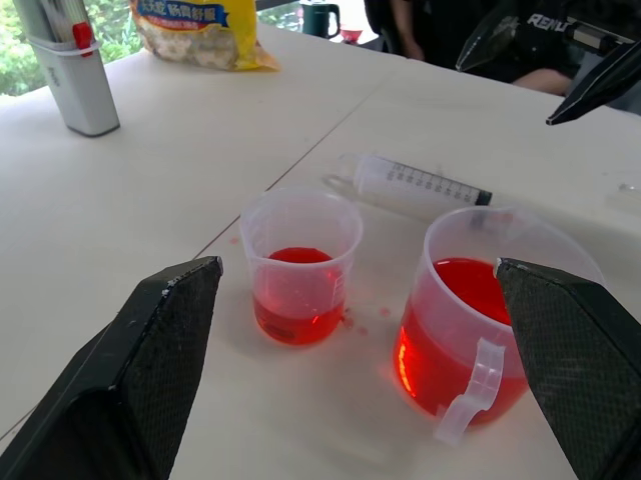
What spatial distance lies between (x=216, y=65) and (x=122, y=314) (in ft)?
1.98

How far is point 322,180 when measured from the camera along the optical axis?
0.41 meters

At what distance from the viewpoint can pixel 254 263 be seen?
0.24 m

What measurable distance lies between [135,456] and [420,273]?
0.548 ft

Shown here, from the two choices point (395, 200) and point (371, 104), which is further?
point (371, 104)

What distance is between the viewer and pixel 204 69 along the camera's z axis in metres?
0.59

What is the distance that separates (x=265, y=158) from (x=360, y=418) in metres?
0.29

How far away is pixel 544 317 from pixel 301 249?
211 mm

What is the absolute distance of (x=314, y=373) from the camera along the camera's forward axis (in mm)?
266

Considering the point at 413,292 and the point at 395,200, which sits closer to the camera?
the point at 413,292

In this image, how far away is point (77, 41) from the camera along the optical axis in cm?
38.5

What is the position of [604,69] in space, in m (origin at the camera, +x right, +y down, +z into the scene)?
(0.158, -0.098, 0.218)

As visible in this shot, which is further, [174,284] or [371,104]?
[371,104]

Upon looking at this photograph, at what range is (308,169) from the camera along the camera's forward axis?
427mm

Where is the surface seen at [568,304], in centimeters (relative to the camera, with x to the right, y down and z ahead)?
(4.6, 1.1, 7.3)

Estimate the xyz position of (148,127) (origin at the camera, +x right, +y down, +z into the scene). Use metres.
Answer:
(-0.206, -0.139, 0.470)

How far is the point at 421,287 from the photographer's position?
203 mm

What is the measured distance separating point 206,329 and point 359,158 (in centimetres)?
38.4

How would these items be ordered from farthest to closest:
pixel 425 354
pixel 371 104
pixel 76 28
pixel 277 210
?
1. pixel 371 104
2. pixel 76 28
3. pixel 277 210
4. pixel 425 354

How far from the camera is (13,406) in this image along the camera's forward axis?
9.34 inches

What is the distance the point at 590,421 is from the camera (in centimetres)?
6.6

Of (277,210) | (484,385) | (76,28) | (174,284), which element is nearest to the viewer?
(174,284)

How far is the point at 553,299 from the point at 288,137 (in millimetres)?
428
